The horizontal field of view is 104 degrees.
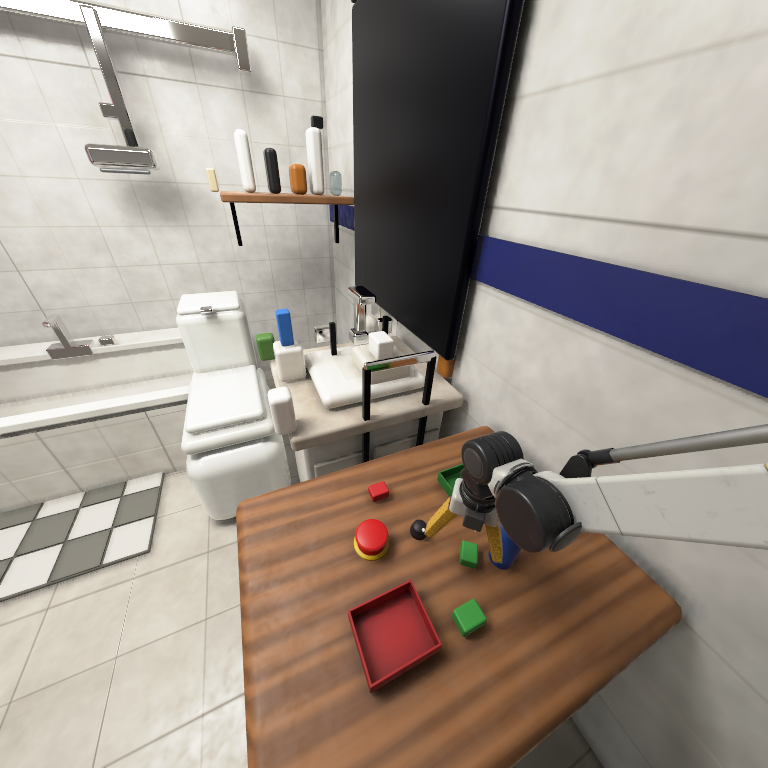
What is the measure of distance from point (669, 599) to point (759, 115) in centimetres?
89.9

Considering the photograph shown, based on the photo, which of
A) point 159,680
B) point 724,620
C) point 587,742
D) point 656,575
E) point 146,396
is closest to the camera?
point 724,620

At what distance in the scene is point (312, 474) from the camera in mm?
1184

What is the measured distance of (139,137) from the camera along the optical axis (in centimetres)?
180.1

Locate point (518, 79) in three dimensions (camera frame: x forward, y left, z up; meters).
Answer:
(0.785, -0.352, 0.797)

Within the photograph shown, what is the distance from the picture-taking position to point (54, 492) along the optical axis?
5.369ft

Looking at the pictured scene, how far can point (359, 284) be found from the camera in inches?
77.20

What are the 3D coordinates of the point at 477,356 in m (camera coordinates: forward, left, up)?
(1.146, -0.357, 0.105)

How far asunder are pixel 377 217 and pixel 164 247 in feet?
5.33

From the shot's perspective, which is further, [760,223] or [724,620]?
[724,620]

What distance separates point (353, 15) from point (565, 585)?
2.29 metres

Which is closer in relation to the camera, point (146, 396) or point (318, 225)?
point (146, 396)

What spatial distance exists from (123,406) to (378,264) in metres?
1.53

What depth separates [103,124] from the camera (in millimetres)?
1719

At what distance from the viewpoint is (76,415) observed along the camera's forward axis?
58.55 inches

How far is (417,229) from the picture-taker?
48.20 inches

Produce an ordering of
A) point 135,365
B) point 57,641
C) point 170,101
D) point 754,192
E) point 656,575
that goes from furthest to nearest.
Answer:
point 135,365 → point 170,101 → point 57,641 → point 656,575 → point 754,192

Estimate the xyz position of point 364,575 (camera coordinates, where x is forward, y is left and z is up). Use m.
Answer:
(0.669, 0.043, -0.427)

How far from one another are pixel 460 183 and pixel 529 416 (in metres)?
0.78

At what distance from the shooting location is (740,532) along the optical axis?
236 mm

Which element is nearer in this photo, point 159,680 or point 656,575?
point 656,575

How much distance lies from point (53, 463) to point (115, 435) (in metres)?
0.31

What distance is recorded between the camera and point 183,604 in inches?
51.10
